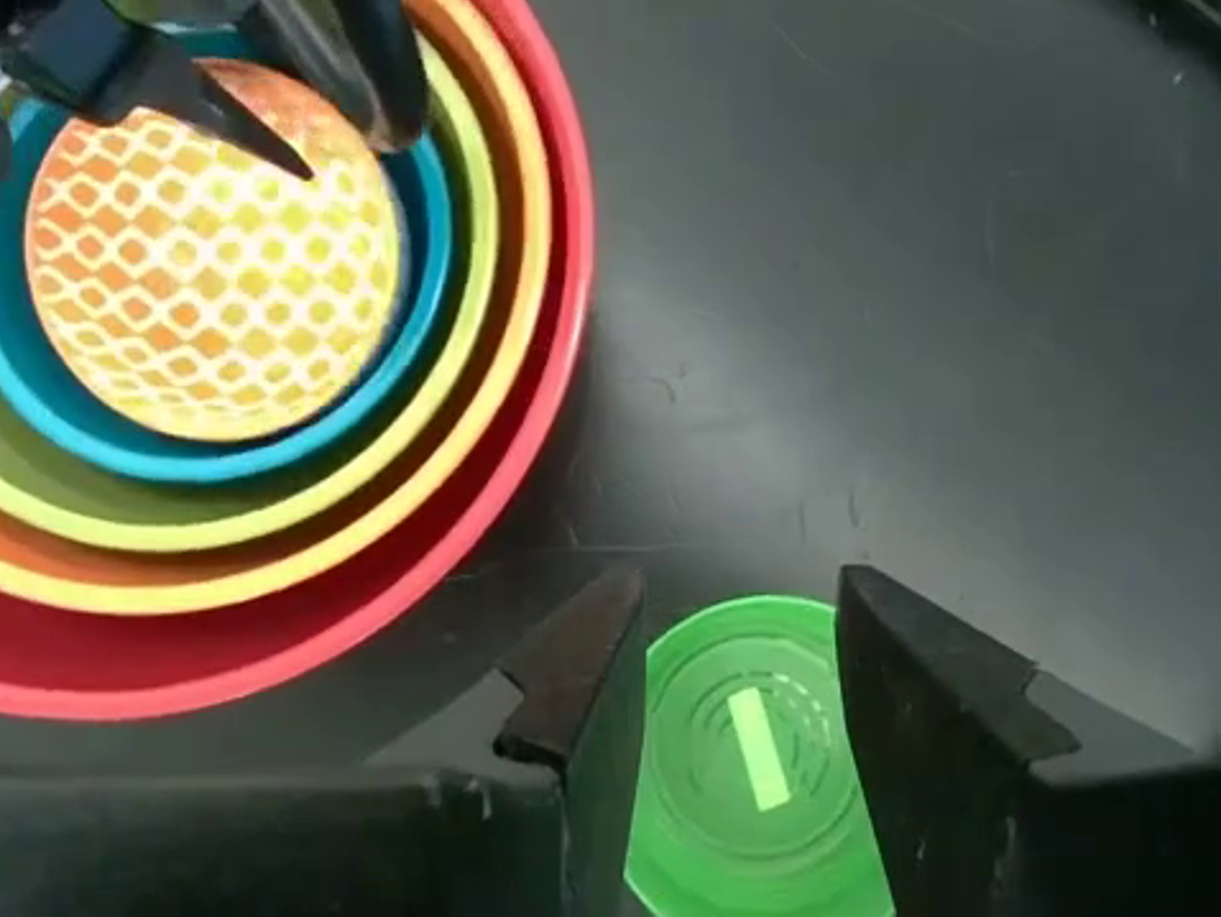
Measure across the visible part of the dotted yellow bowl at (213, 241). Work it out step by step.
Real size ≈ 11.7 cm
Edges: (50, 336), (385, 178)
Apparent size = √((385 - 50)² + (336 - 178)²) = 370 px
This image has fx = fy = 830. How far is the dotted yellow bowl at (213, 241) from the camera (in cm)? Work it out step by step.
Distance = focal length · real size / apparent size = 830 · 11.7 / 370 = 26.2 cm
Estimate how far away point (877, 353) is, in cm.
33.2
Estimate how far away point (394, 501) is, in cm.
23.4
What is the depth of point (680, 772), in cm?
31.4
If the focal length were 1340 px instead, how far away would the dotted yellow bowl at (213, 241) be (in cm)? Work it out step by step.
Distance = focal length · real size / apparent size = 1340 · 11.7 / 370 = 42.4 cm
